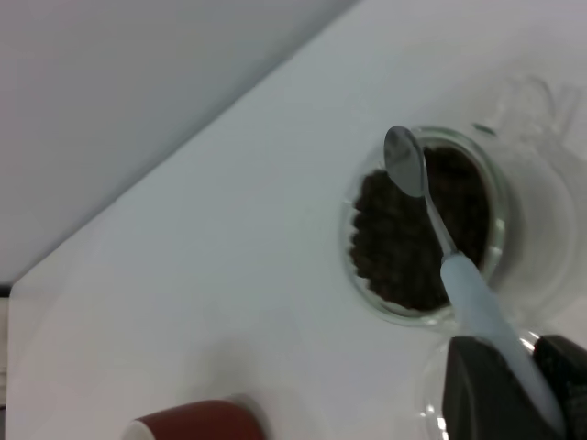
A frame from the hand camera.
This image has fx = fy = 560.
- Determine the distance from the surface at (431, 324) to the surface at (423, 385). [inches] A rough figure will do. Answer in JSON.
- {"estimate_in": 4}
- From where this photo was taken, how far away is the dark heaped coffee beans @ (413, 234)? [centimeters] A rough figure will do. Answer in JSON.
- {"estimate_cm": 25}
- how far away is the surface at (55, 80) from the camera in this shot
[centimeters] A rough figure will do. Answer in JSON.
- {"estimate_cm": 46}
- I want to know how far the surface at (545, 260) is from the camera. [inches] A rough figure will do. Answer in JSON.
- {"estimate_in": 11}
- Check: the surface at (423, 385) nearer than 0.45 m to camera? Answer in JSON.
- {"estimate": true}
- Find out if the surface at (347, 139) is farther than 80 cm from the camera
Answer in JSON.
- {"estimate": false}
